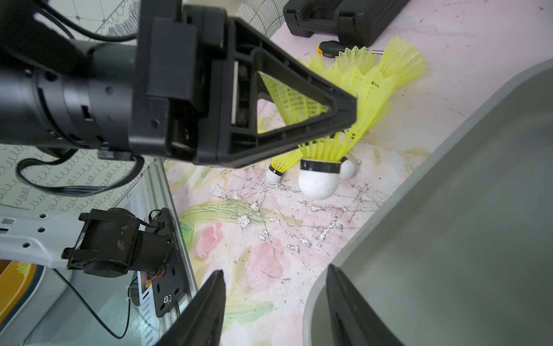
> Tell me whether the jaws would still fall short of the screwdriver once pushed 0.2 m along their axis. Return a boolean.
True
> Please report the distance between the lens and the black case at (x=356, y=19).
0.320 m.
> do i go right to grab the black case? Return a boolean.
True
> How far left or right of the fingertips is the screwdriver?
0.104 m to the right.
